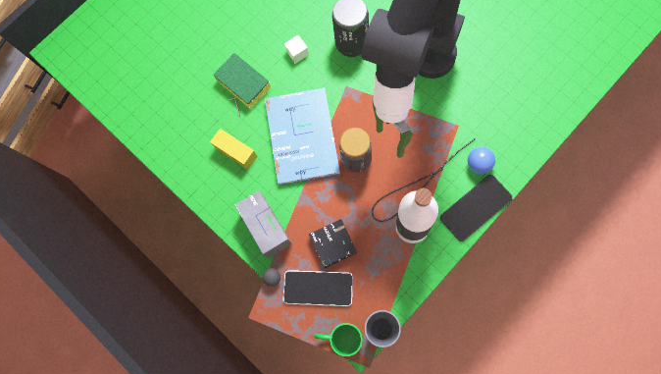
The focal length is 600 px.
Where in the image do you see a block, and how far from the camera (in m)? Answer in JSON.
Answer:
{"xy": [296, 49], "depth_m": 1.424}

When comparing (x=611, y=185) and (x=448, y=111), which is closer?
(x=448, y=111)

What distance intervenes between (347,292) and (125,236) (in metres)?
0.983

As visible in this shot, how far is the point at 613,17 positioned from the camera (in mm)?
1433

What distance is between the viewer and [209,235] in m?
1.989

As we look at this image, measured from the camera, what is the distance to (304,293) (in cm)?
131.7

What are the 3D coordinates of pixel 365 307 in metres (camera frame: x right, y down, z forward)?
(0.076, 0.262, 1.308)

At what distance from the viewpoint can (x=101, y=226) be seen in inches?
71.69

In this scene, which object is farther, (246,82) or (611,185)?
(611,185)

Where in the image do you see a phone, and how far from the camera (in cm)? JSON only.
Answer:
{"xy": [476, 207], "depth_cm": 133.7}

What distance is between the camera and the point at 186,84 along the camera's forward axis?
1465mm

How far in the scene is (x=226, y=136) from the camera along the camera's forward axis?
137.5 centimetres

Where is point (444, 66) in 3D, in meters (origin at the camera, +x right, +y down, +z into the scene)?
(0.266, -0.281, 1.394)

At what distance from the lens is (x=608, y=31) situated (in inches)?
56.09

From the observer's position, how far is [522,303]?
1.869 meters

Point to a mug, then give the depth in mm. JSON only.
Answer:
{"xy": [344, 339], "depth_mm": 1292}

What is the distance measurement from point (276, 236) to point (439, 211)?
1.216ft

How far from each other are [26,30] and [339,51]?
0.754 metres

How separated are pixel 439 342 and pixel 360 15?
1.050 m
